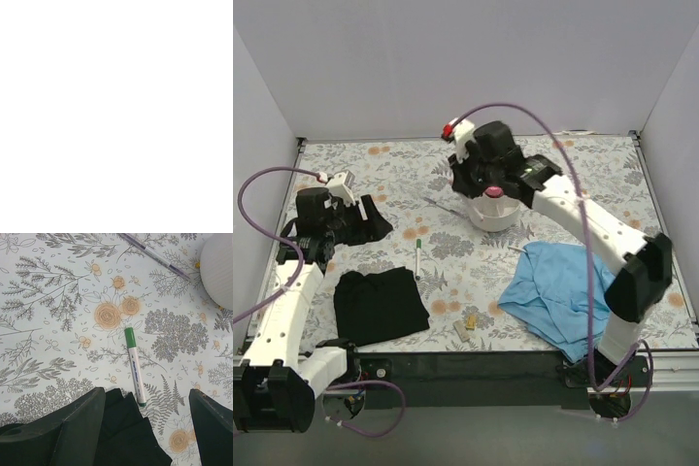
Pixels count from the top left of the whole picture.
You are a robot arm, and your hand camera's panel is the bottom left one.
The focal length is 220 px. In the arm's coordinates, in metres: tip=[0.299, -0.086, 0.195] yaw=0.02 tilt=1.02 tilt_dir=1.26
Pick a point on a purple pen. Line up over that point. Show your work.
Purple pen: at (155, 255)
Where the gripper would land: (90, 385)
Gap right in the image ≈ 0.095 m
Gap up in the image ≈ 0.209 m
Image right, in the arm's axes = (cos(yaw), sin(yaw)) = (cos(0.02), sin(0.02)) = (1.000, 0.020)
Image up, in the arm's axes = (-sin(yaw), cos(yaw)) = (-0.020, 1.000)
Move = gap right × image right + gap up × image up = 0.095 × (1.000, 0.020) + 0.209 × (-0.020, 1.000) = (0.091, 0.211) m
New position = tip + move = (0.299, -0.086) + (0.091, 0.211) = (0.390, 0.125) m
Length of the move = √(0.091² + 0.211²) = 0.230 m
Lined up before the move (within 0.02 m)? 0.230 ≥ 0.02, so no
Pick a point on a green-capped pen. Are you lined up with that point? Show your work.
Green-capped pen: at (134, 366)
Where the gripper would land: (90, 385)
Gap right in the image ≈ 0.064 m
Gap up in the image ≈ 0.029 m
Image right, in the arm's axes = (cos(yaw), sin(yaw)) = (cos(0.02), sin(0.02)) = (1.000, 0.020)
Image up, in the arm's axes = (-sin(yaw), cos(yaw)) = (-0.020, 1.000)
Move = gap right × image right + gap up × image up = 0.064 × (1.000, 0.020) + 0.029 × (-0.020, 1.000) = (0.063, 0.030) m
New position = tip + move = (0.299, -0.086) + (0.063, 0.030) = (0.362, -0.056) m
Length of the move = √(0.063² + 0.030²) = 0.070 m
Lined up (within 0.02 m)? 0.070 ≥ 0.02, so no
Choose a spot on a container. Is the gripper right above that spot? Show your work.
Container: at (224, 282)
Where the gripper would land: (90, 385)
Gap right in the image ≈ 0.187 m
Gap up in the image ≈ 0.161 m
Image right, in the arm's axes = (cos(yaw), sin(yaw)) = (cos(0.02), sin(0.02)) = (1.000, 0.020)
Image up, in the arm's axes = (-sin(yaw), cos(yaw)) = (-0.020, 1.000)
Move = gap right × image right + gap up × image up = 0.187 × (1.000, 0.020) + 0.161 × (-0.020, 1.000) = (0.184, 0.165) m
New position = tip + move = (0.299, -0.086) + (0.184, 0.165) = (0.483, 0.079) m
Length of the move = √(0.184² + 0.165²) = 0.247 m
Lined up (within 0.02 m)? 0.247 ≥ 0.02, so no
